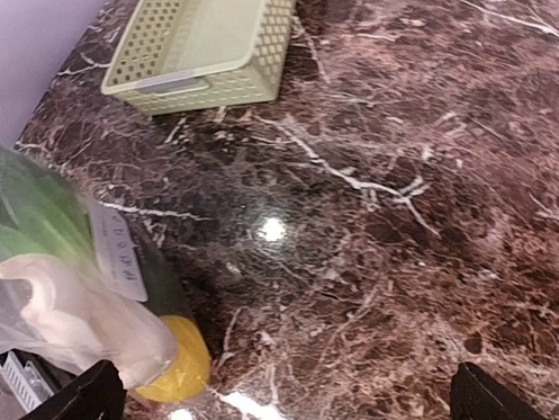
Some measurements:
The spot at pixel <303, 109> nearer to the lens than the spot at pixel <479, 399>? True or false?
Answer:
False.
Tell me how far into the scene the spot at pixel <308, 88> sits, measured from the camera. [centimeters] Roughly is fine.
Answer:
40 cm.
I'd like to know the distance between the spot at pixel <188, 77> and the spot at pixel <303, 163>. [centimeters] Roughly is fine.
Answer:
14 cm.
Kindly provide the distance between the spot at pixel <308, 88> and the spot at pixel <479, 399>. [centimeters] Roughly is fine.
Answer:
37 cm.
Report the depth value at the spot at pixel <257, 63>. [centimeters] Roughly is fine.
Answer:
35 cm.
Tell me if the spot at pixel <275, 342> is nearer to the camera than 60 cm. True or false?
Answer:
True.
